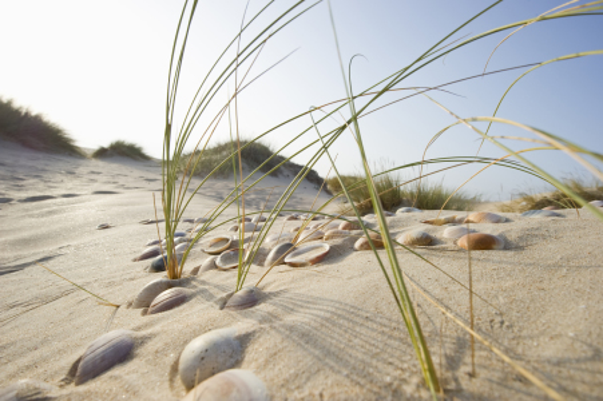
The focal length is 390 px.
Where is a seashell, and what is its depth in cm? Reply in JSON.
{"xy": [207, 356], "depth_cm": 26.8}
